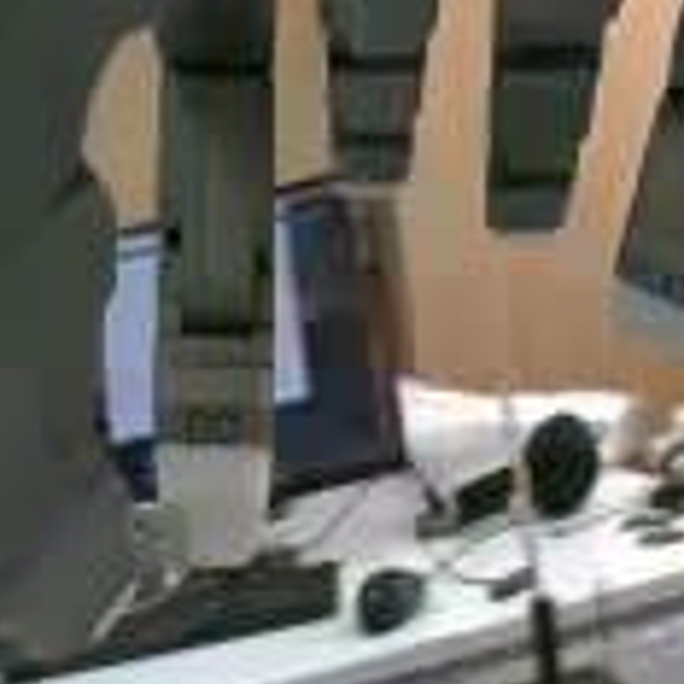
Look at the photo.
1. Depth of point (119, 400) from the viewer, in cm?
About 109.4 centimetres from the camera.
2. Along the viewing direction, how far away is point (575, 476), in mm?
Maybe 1048 millimetres.
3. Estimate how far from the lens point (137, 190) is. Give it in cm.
Approximately 280.2 centimetres.
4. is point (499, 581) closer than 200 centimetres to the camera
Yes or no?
Yes
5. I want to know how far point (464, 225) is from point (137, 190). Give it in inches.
44.0 inches or so.
